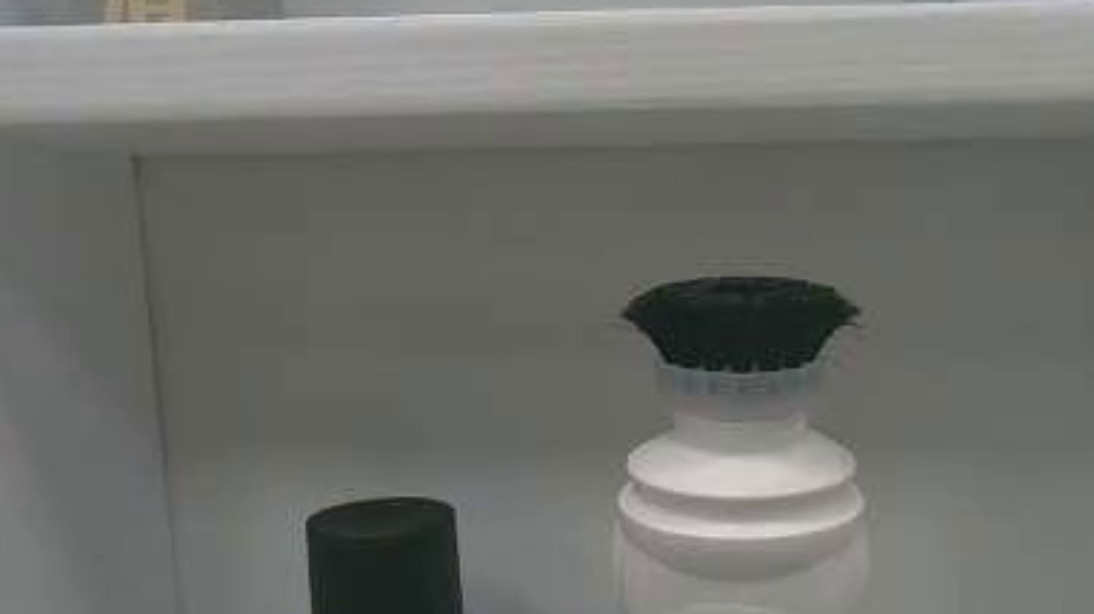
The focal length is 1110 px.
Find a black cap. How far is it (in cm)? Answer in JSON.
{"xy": [378, 558], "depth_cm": 23.8}
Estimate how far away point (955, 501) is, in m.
0.29
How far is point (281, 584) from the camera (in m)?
0.30
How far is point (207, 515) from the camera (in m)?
0.30
